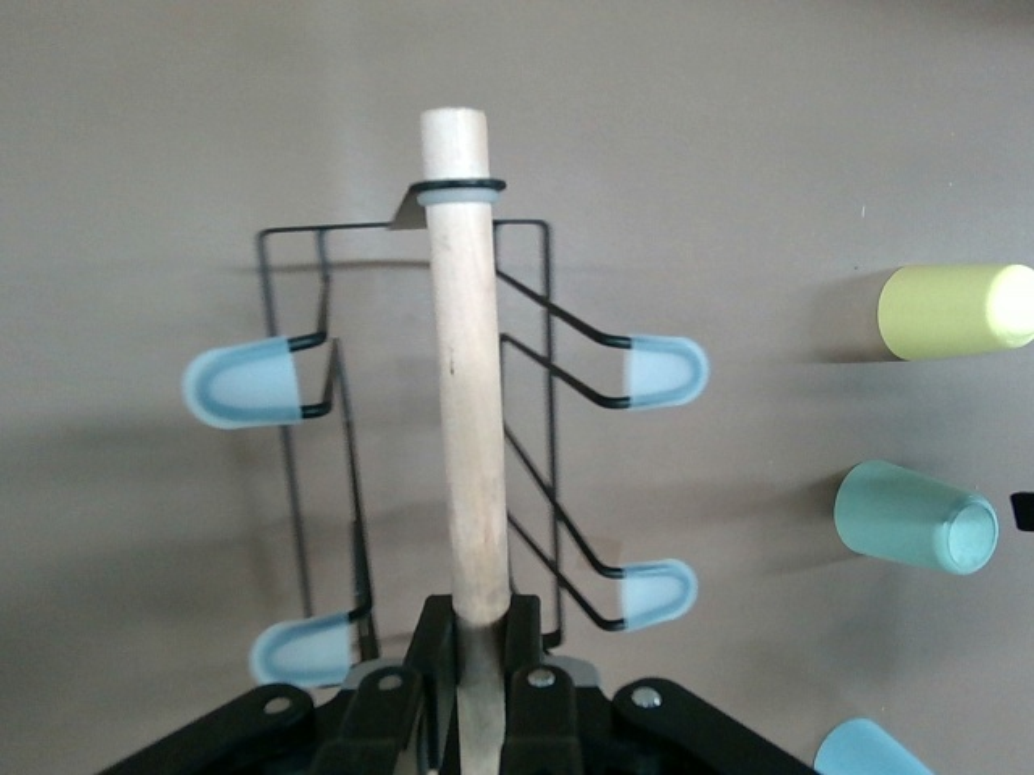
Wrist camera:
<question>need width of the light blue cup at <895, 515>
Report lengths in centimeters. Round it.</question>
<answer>Maybe 6 cm.</answer>
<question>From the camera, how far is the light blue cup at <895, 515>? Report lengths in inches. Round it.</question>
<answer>That's 17 in.</answer>
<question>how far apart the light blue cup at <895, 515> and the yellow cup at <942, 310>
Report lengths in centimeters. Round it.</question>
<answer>Approximately 15 cm.</answer>
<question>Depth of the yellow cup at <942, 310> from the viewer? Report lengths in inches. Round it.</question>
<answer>17 in or so.</answer>
